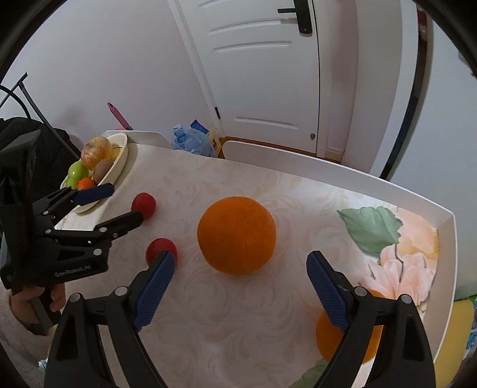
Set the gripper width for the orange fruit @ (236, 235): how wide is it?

Approximately 58 mm

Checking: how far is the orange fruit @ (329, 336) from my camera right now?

Approximately 79 mm

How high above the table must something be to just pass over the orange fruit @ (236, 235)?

Approximately 47 mm

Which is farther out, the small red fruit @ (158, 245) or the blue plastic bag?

The blue plastic bag

